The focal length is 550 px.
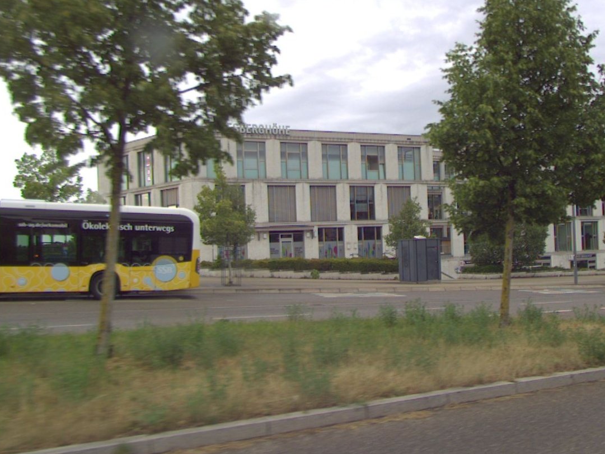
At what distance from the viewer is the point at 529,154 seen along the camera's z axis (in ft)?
32.4

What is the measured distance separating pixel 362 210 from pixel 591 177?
1824 inches

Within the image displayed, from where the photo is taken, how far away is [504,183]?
34.0 ft

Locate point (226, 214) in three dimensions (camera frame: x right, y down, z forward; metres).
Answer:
(-3.40, -0.52, 25.26)

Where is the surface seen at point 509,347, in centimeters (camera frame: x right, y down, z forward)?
(281, 157, 729)

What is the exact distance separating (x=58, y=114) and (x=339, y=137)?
4976cm

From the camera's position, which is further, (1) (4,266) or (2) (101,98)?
(1) (4,266)

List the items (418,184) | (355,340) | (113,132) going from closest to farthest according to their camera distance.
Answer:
(113,132) < (355,340) < (418,184)

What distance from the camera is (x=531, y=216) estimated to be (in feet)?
35.4

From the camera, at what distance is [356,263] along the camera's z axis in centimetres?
3949

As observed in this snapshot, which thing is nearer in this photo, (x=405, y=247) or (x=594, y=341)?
(x=594, y=341)

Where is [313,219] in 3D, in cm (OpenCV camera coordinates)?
(115, -72, 5347)

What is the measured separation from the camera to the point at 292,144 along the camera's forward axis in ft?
179

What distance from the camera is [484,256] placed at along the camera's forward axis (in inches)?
1782

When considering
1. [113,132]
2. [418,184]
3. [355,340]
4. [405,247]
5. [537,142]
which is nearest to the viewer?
[113,132]

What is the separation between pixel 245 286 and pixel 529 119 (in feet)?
55.3

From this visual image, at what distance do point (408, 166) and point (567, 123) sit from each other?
4836 cm

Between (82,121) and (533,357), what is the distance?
20.6ft

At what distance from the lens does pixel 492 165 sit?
32.9 ft

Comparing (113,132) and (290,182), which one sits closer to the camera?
(113,132)

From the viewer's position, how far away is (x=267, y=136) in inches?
2066

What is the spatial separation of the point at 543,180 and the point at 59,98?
7.70 metres

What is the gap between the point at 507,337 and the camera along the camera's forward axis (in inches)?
324
